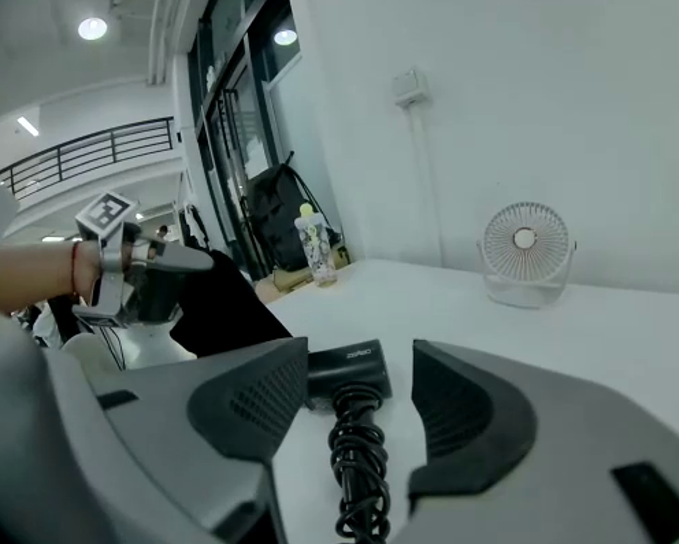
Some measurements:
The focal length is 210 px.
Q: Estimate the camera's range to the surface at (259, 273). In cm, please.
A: 284.3 centimetres.
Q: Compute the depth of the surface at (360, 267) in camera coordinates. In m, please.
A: 0.698 metres.
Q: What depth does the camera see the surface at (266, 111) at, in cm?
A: 134.4 centimetres.
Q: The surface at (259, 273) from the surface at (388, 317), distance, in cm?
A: 271.8 centimetres.
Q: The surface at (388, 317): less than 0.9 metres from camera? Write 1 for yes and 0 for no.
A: 1
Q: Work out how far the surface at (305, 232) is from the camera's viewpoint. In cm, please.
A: 55.0 centimetres.
